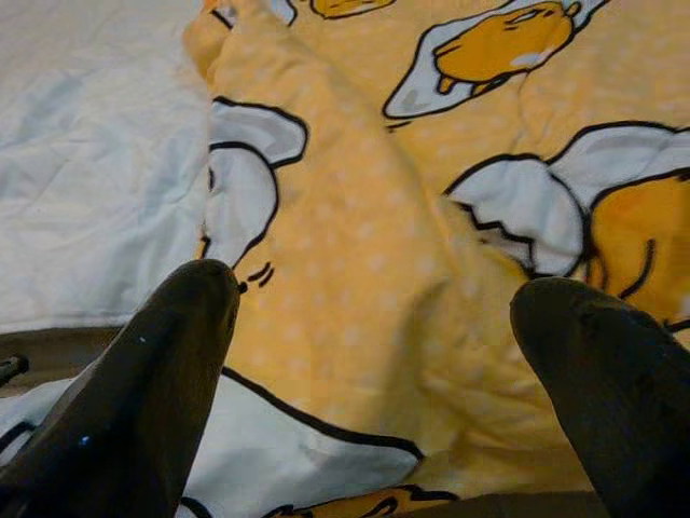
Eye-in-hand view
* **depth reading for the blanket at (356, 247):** 0.266m.
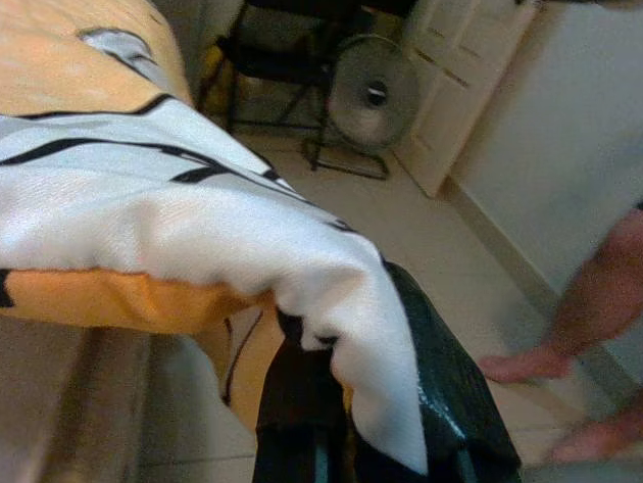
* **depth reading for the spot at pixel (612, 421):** 0.897m.
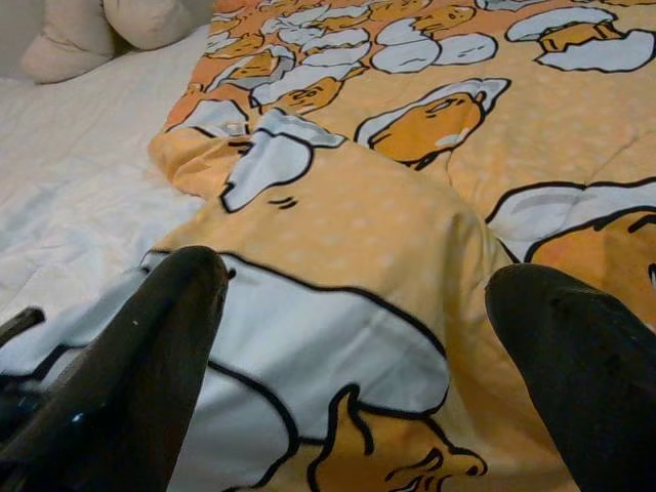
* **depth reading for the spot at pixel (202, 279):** 0.091m.
